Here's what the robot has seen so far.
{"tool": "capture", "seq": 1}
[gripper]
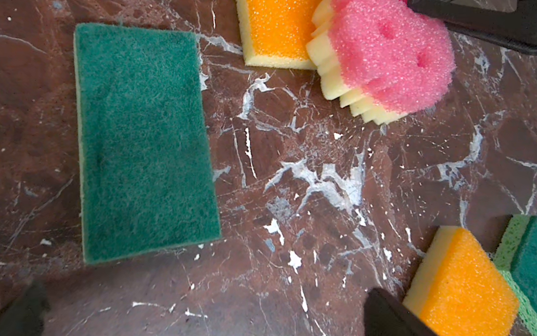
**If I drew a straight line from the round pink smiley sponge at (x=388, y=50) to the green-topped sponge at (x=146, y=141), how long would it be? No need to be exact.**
Roughly 167 mm in a straight line.

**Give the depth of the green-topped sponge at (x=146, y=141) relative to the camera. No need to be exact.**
Close to 169 mm.

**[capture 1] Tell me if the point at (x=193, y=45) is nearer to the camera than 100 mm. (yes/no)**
No.

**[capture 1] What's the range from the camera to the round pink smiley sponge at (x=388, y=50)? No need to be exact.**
Around 231 mm.

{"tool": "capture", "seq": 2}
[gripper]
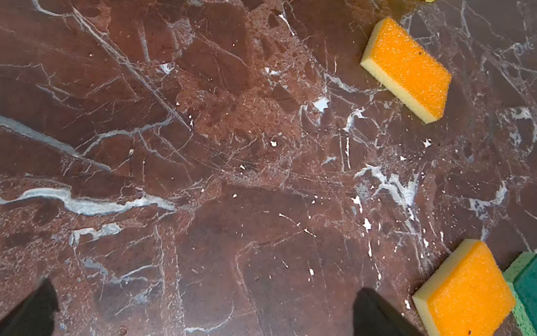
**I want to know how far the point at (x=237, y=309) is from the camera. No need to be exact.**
Its depth is about 290 mm.

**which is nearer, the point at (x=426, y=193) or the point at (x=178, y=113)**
Closer: the point at (x=178, y=113)

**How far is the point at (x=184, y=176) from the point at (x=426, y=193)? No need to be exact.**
I'd say 295 mm.

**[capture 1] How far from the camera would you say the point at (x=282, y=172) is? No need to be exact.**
The depth is 238 mm.

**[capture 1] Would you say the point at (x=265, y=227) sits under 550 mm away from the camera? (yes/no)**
Yes.

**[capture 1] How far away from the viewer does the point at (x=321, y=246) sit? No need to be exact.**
Close to 246 mm.

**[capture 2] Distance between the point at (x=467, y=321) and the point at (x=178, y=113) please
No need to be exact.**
My estimate is 344 mm.

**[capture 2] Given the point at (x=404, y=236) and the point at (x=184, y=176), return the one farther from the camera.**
The point at (x=404, y=236), I'd say.

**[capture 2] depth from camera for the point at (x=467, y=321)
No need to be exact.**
The depth is 397 mm.

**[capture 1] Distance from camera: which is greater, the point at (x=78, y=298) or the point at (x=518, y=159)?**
I'd go with the point at (x=518, y=159).

